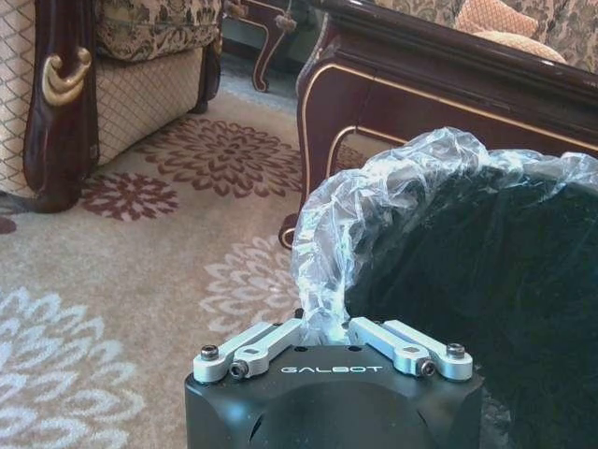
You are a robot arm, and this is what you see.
From where the camera stands, is the point at [263, 366] or the liner @ [329, 323] closer? Answer: the point at [263, 366]
Which one is more in the foreground, the point at [79, 42] or the point at [94, 161]? Answer: the point at [79, 42]
Depth to the point at [498, 175], please. Answer: 226 millimeters
How far does the point at [192, 217] lie from the point of view of this shot? Answer: 859 millimeters
